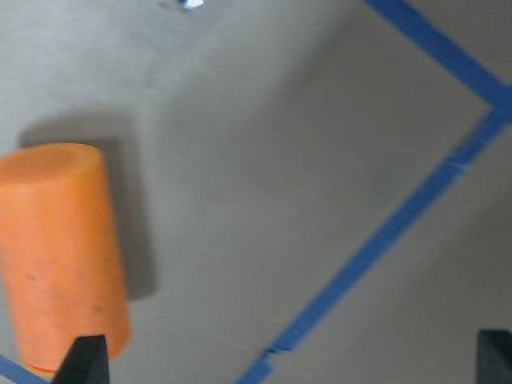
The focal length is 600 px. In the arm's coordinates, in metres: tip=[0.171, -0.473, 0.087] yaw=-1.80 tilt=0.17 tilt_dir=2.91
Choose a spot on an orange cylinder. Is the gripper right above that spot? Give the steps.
Orange cylinder: at (47, 200)
Spot straight below the gripper: (270, 198)
Error right in the picture ≈ -0.082 m
Error up in the picture ≈ 0.017 m
Picture right, in the arm's axes = (cos(yaw), sin(yaw)) = (cos(-1.80), sin(-1.80)) = (-0.227, -0.974)
Picture up, in the arm's axes = (-sin(yaw), cos(yaw)) = (0.974, -0.227)
Move = error right · picture right + error up · picture up = -0.082 · (-0.227, -0.974) + 0.017 · (0.974, -0.227) = (0.035, 0.076) m
Goal = tip + move = (0.171, -0.473) + (0.035, 0.076) = (0.206, -0.397) m
Length of the move = √(0.035² + 0.076²) = 0.084 m
Lined up (within 0.02 m)? 0.084 ≥ 0.02, so no
